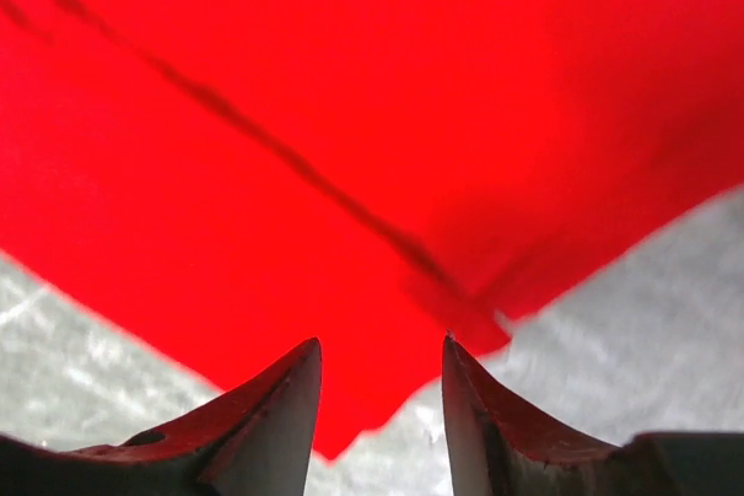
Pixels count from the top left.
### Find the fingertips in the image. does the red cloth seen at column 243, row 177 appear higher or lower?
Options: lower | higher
higher

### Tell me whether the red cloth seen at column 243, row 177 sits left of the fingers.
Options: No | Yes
Yes

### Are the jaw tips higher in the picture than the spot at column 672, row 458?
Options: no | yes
yes

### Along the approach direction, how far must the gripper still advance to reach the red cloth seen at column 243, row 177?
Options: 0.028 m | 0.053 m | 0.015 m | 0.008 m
0.053 m

